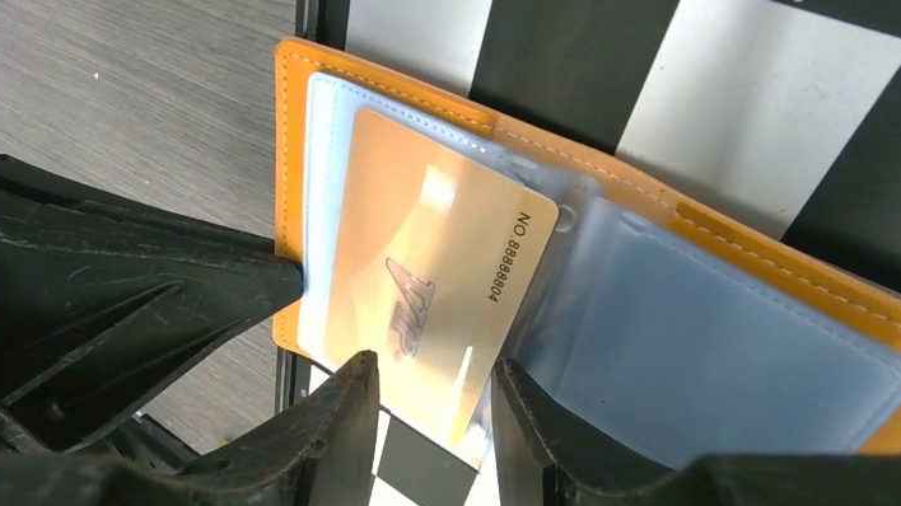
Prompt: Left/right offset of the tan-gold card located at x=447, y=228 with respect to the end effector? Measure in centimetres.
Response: right 0.4

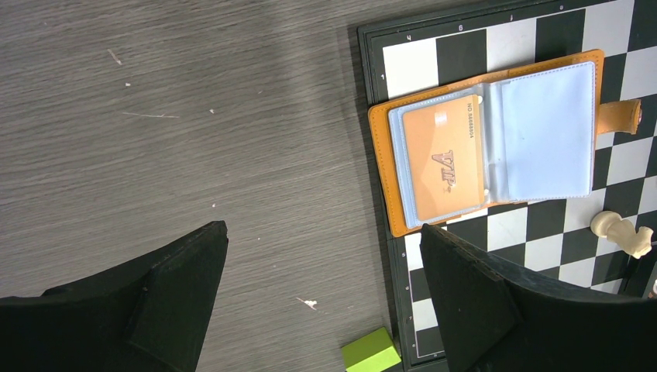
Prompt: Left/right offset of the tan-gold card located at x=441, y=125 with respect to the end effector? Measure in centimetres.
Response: right 8.2

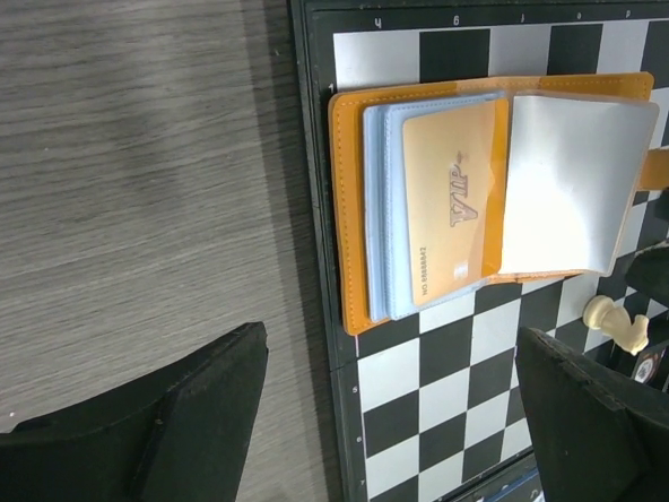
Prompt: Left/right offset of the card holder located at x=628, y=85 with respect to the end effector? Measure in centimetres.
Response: right 11.2

